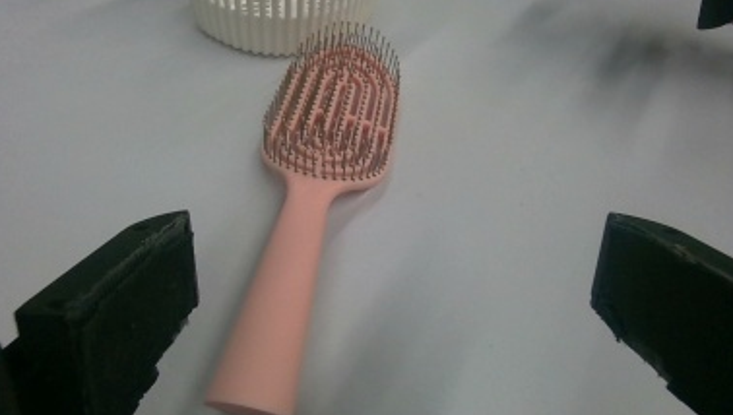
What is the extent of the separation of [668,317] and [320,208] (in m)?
0.143

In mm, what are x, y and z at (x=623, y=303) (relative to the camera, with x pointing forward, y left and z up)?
(83, -50, -19)

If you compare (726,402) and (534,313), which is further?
(534,313)

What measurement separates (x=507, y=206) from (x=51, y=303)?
0.223 metres

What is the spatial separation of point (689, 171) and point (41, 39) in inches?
17.38

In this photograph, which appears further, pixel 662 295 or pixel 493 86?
pixel 493 86

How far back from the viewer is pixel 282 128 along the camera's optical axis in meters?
0.239

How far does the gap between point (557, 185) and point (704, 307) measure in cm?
20.3

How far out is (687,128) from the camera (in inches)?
12.24

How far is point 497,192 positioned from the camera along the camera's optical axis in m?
0.248

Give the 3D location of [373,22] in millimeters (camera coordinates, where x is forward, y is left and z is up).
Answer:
(344, -5, 153)

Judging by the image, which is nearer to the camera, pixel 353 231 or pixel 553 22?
pixel 353 231

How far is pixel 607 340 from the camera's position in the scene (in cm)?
20.1

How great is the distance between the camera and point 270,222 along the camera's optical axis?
21.4 centimetres

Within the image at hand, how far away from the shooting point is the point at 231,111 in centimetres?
25.7

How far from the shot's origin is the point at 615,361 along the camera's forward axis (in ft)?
0.638

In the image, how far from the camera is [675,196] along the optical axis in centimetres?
26.6
